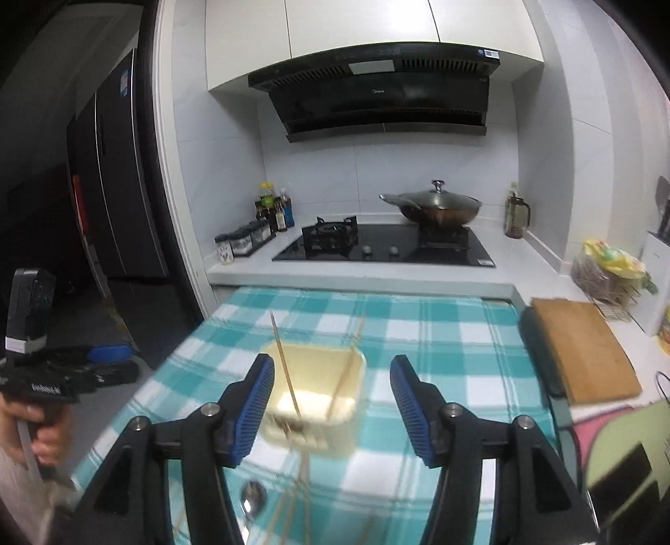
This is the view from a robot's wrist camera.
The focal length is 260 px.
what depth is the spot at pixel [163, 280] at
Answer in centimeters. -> ~90 cm
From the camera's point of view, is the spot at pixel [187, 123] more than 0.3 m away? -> Yes
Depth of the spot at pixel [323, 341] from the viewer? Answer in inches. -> ~22 in
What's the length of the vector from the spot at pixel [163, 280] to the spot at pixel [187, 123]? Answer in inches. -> ~25 in
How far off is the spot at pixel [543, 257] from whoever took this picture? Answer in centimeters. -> ~71 cm
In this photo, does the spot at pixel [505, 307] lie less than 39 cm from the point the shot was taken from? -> No
